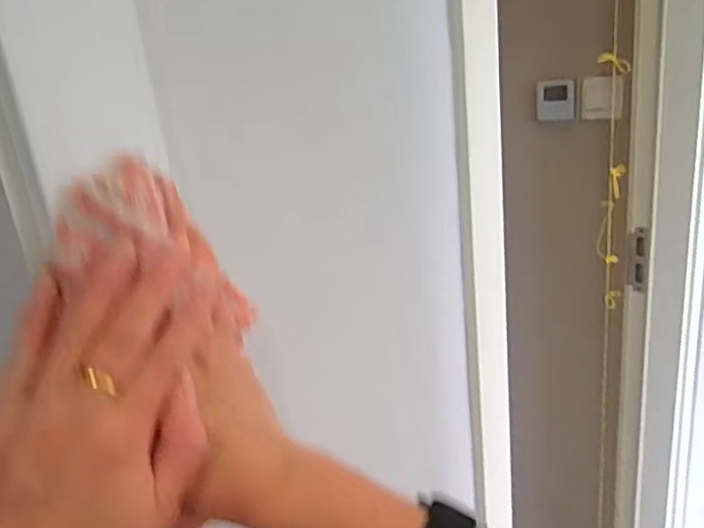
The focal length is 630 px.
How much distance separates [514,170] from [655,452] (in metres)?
0.94

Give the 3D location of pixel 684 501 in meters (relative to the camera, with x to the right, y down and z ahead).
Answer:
(0.857, 0.612, 1.531)

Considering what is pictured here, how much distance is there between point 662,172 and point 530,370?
101.5cm

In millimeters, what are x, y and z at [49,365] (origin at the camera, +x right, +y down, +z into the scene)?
(-119, 41, 253)

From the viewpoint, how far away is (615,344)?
1.50m

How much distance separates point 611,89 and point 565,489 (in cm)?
150.0

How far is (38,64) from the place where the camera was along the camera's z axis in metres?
0.26

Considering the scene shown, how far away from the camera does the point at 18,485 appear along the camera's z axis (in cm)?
23.0

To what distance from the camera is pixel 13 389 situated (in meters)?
0.25

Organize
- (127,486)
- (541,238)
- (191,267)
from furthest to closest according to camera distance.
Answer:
(541,238), (191,267), (127,486)

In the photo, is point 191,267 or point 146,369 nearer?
point 146,369

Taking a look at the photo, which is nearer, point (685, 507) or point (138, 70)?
point (138, 70)

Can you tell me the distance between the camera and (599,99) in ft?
4.64

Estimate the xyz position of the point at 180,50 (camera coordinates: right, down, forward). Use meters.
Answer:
(-0.127, -0.157, 0.494)

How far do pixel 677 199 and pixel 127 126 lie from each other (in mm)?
1290

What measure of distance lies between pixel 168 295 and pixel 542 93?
4.687ft

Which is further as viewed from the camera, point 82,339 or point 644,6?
point 644,6

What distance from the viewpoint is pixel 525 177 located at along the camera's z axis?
194.6 centimetres

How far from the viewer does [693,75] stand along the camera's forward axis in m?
1.24

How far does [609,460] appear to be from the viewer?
1596 mm

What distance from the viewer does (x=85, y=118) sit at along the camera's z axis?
27.3cm

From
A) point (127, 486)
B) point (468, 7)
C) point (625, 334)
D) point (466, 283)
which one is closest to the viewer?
point (127, 486)

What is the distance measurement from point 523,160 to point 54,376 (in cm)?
186.5
